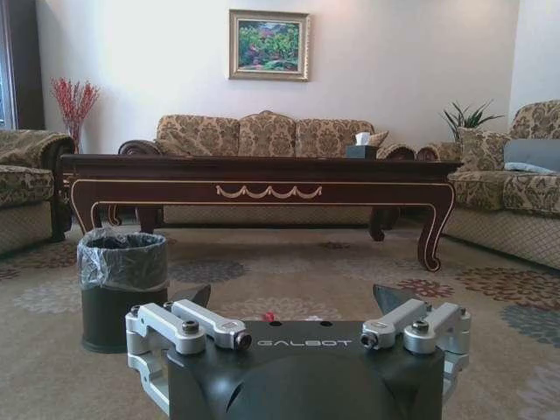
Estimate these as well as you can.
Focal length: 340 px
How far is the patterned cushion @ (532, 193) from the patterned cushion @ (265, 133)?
about 217.2 cm
